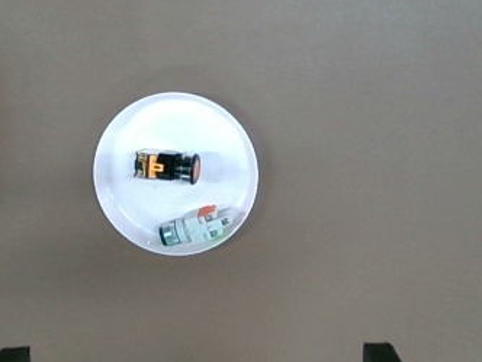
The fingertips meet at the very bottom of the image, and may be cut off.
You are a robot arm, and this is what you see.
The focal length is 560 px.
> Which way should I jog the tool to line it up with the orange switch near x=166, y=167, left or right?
left
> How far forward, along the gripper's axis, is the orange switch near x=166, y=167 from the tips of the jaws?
17.5 in
